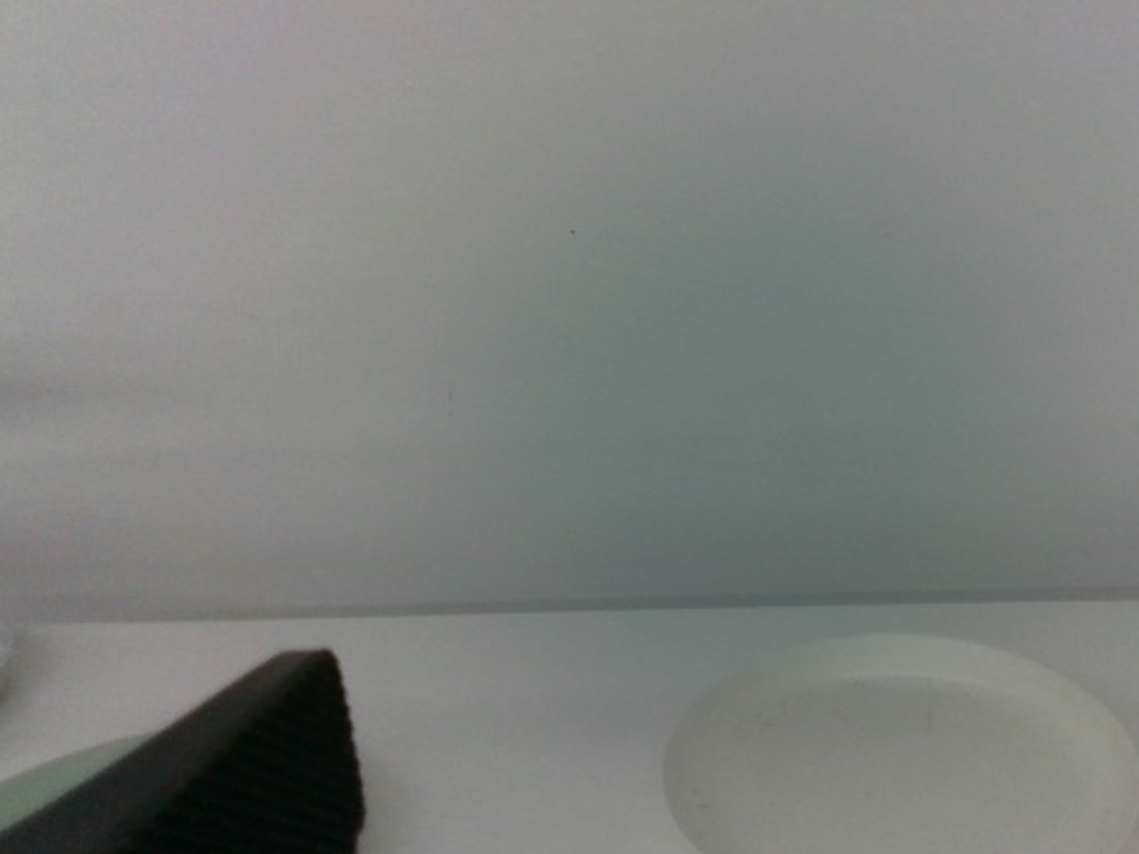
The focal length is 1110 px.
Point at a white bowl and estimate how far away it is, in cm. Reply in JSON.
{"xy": [907, 761], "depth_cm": 47.9}
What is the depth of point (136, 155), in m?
0.602
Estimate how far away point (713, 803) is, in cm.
45.7
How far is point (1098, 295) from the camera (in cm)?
60.7
